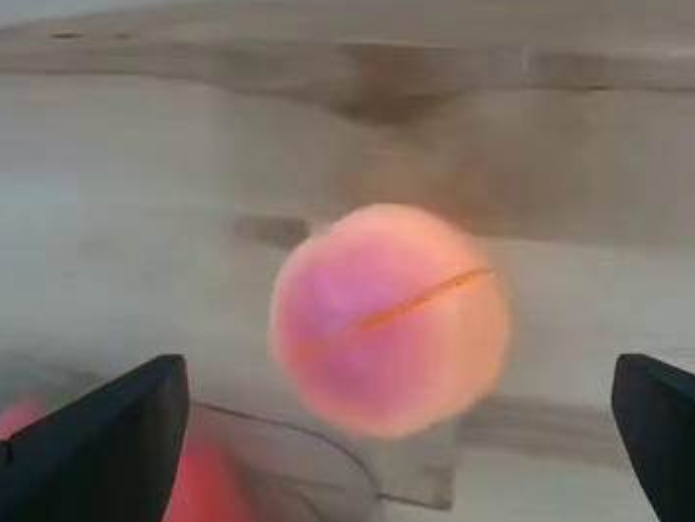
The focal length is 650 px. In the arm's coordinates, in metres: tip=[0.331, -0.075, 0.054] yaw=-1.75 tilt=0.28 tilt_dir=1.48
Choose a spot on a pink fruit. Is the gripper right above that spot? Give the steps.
Pink fruit: pixel (389, 321)
Going straight down, the gripper lands at: (440, 331)
Error right in the image ~ -0.011 m
Error up in the image ~ 0.002 m
Image right, in the arm's axes = (cos(yaw), sin(yaw)) = (cos(-1.75), sin(-1.75)) = (-0.178, -0.984)
Image up, in the arm's axes = (-sin(yaw), cos(yaw)) = (0.984, -0.178)
Move = error right * image right + error up * image up = -0.011 * (-0.178, -0.984) + 0.002 * (0.984, -0.178) = (0.004, 0.010) m
Target = tip + move = (0.331, -0.075) + (0.004, 0.010) = (0.335, -0.065) m
Distance to move = sqrt(0.004**2 + 0.010**2) = 0.011 m
Lined up (within 0.02 m)? 0.011 < 0.02, so yes
